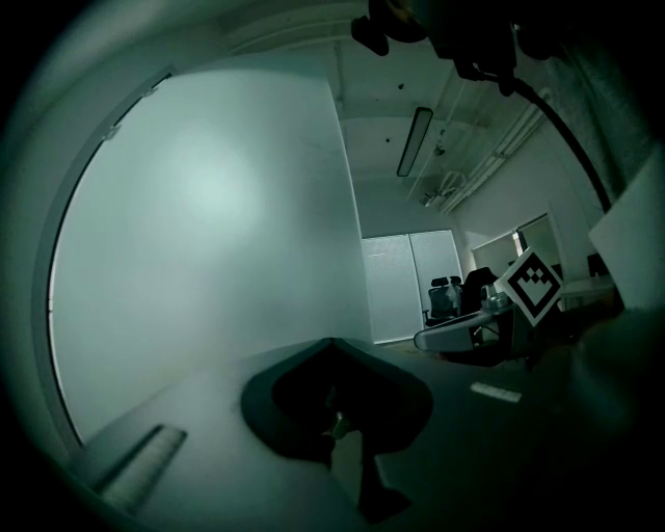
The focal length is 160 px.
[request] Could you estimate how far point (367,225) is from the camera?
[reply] 334 centimeters
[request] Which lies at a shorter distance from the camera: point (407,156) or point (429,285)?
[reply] point (407,156)
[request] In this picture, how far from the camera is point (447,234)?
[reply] 314 centimeters
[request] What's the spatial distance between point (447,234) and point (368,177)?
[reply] 228 centimeters
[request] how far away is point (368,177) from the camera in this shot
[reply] 333 centimeters
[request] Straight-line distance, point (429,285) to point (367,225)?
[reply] 187 centimeters
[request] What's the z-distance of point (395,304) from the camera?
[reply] 306 centimeters
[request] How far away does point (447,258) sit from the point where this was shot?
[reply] 306 centimeters
